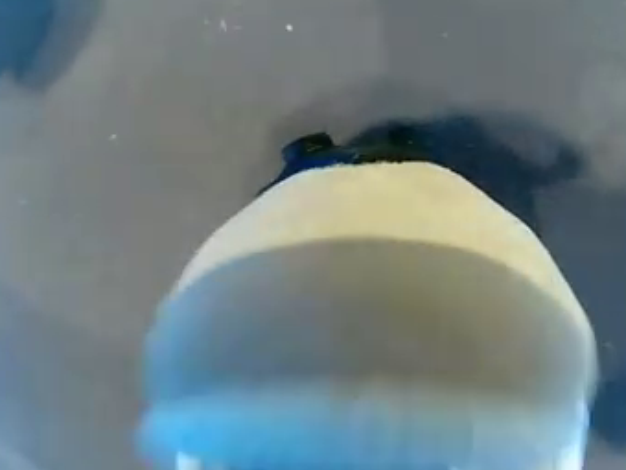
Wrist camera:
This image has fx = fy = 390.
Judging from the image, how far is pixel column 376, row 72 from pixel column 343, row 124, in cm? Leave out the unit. 2.4
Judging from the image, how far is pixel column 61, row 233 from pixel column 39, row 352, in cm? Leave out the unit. 6.9
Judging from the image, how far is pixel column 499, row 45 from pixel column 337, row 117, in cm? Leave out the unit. 7.1
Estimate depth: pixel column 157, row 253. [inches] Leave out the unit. 5.9
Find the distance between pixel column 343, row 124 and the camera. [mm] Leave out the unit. 137
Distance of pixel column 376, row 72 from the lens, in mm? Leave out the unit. 134
